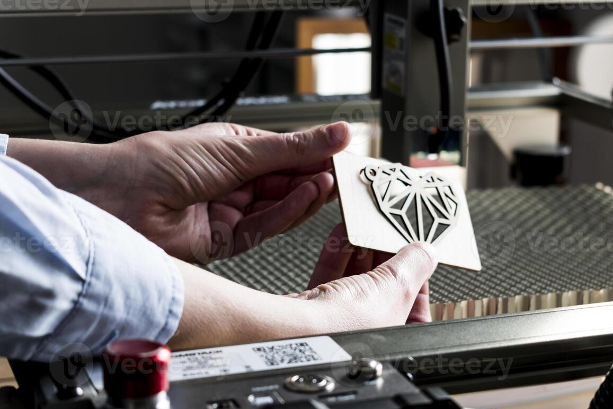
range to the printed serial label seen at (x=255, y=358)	68.4 centimeters
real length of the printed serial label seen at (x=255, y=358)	9.3 centimeters
